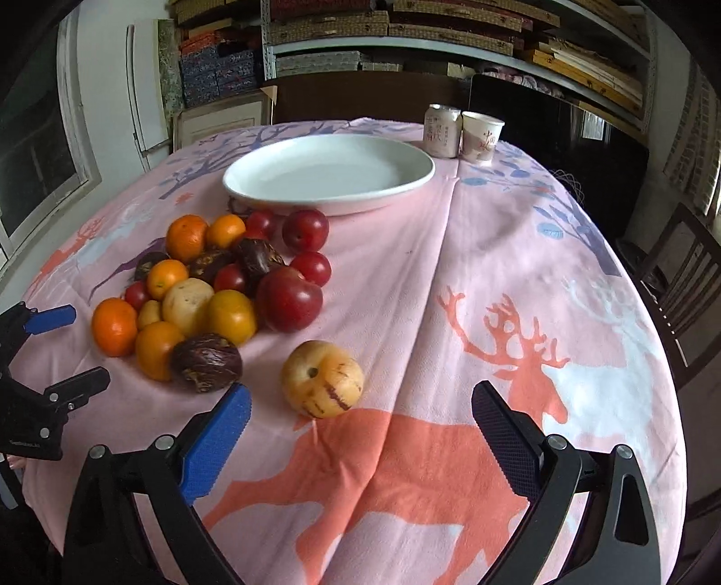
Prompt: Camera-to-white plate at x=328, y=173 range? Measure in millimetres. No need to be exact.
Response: 330 mm

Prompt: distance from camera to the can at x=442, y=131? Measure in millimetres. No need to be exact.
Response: 367 mm

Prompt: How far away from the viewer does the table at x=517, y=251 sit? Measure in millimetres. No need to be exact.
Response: 227 mm

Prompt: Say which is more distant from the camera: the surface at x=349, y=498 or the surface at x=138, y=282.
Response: the surface at x=138, y=282

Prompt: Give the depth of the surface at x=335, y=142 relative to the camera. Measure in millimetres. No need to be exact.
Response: 380 mm

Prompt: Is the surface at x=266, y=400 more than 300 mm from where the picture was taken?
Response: no

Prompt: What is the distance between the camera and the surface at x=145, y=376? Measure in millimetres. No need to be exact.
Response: 141 mm

